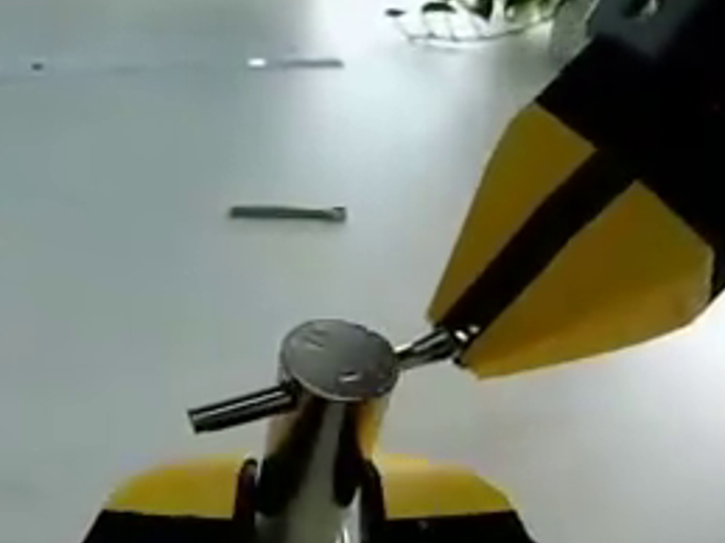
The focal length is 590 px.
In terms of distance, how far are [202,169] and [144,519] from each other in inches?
8.53

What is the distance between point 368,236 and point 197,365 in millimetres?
108

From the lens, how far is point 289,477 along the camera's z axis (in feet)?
0.340

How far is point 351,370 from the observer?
9.8cm

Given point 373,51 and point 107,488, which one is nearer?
point 107,488

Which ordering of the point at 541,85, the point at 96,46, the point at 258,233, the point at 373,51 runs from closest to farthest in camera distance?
the point at 258,233, the point at 96,46, the point at 373,51, the point at 541,85

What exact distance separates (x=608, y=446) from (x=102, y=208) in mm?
211

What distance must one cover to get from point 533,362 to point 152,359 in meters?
0.115

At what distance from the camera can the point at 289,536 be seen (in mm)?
114

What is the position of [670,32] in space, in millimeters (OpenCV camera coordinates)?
(64, -46, 102)

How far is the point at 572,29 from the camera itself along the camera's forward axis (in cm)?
69.8

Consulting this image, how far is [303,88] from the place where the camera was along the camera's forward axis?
0.408 meters

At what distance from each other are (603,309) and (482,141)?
315 mm

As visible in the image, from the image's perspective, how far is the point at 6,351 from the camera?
15.3 centimetres

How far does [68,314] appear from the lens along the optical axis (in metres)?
0.172

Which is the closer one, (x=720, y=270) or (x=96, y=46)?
(x=720, y=270)

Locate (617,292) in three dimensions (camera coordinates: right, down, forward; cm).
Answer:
(4.2, 0.4, 9.2)

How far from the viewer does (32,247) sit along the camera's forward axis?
195mm

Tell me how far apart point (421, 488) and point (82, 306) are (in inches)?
5.18

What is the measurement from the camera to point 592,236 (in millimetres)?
98

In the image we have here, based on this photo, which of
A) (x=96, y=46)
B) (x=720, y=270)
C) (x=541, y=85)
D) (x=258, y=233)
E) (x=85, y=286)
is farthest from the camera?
(x=541, y=85)

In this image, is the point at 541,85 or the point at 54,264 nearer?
the point at 54,264

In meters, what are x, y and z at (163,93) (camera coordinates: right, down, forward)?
(-0.124, -0.110, 0.345)
